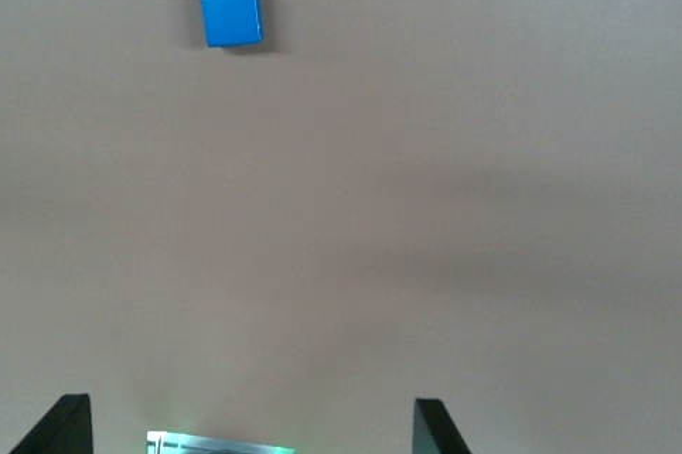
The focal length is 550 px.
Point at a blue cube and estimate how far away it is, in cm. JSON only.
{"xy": [232, 24], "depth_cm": 48.8}
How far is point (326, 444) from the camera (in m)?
0.721
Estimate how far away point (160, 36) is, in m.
0.542
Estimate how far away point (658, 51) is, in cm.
55.1
